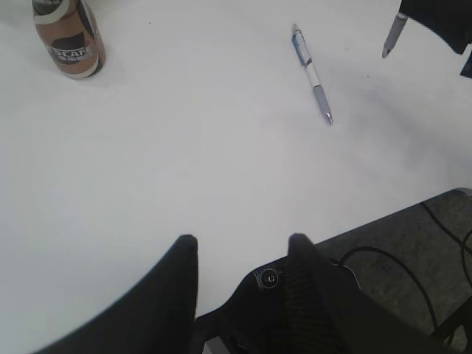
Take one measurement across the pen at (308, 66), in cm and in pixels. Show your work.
Actual size: about 14.5 cm
Opposite edges: (292, 27), (331, 124)
Size in pixels = sqrt((331 - 292)^2 + (124 - 27)^2) = 105 px
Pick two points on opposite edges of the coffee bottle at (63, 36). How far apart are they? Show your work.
Actual size: about 5.2 cm
Opposite edges: (44, 43), (96, 27)
Size in pixels = sqrt((96 - 44)^2 + (43 - 27)^2) = 54 px
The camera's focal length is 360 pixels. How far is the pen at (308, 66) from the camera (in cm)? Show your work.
Distance = focal length * actual size / size in pixels = 360 * 14.5 / 105 = 49.7 cm
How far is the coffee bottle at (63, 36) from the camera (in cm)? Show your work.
Distance = focal length * actual size / size in pixels = 360 * 5.2 / 54 = 34.7 cm
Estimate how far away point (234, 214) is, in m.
0.42
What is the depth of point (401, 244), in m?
1.34
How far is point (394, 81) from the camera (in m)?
0.51
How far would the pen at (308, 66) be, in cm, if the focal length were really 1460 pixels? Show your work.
Distance = focal length * actual size / size in pixels = 1460 * 14.5 / 105 = 201.6 cm
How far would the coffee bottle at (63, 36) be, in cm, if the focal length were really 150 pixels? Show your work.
Distance = focal length * actual size / size in pixels = 150 * 5.2 / 54 = 14.4 cm
